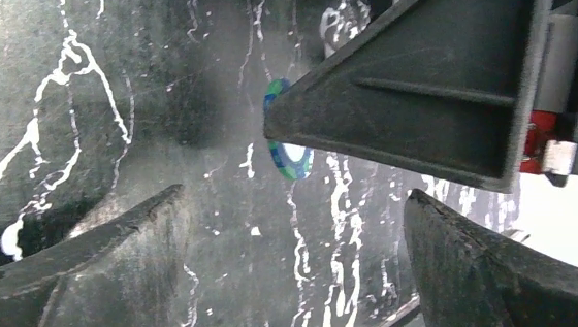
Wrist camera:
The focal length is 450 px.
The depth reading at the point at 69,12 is 14.2 centimetres.
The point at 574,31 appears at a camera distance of 11.3 centimetres.
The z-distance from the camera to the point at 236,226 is 20.8 centimetres.
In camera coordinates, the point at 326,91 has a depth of 14.2 centimetres.
